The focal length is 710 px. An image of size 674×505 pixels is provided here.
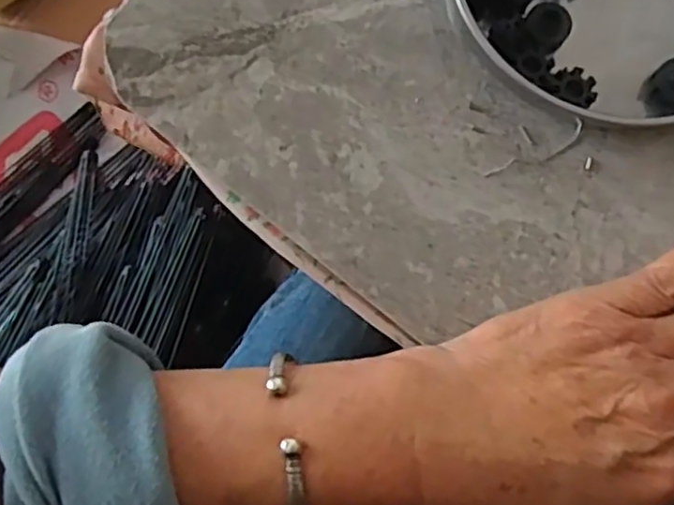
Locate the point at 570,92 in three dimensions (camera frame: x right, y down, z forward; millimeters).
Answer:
(94, -65, 275)

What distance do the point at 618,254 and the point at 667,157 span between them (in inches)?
1.81

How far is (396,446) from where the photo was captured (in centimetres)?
23.7

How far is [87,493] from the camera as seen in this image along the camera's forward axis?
228mm

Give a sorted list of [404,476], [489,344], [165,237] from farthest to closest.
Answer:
1. [165,237]
2. [489,344]
3. [404,476]

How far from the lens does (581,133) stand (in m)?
0.286

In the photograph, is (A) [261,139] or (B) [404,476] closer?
(B) [404,476]

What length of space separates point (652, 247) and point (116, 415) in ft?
0.693

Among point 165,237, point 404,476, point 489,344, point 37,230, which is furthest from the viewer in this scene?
point 37,230

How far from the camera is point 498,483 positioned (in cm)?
23.8

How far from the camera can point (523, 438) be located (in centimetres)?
24.0

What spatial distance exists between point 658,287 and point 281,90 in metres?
0.166

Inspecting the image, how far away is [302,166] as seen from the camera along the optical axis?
0.940ft

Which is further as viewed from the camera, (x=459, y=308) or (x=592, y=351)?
(x=459, y=308)

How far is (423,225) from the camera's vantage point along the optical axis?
0.935 ft

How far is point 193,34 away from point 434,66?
0.336ft

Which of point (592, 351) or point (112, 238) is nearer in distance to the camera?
point (592, 351)

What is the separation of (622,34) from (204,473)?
0.770 ft

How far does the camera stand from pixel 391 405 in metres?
0.243

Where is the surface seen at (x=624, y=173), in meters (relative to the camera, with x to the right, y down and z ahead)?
(0.118, -0.033, 0.285)

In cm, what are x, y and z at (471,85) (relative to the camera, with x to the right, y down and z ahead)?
(5.7, -7.0, 28.7)

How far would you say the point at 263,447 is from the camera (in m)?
0.239

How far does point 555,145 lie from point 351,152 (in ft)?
0.276
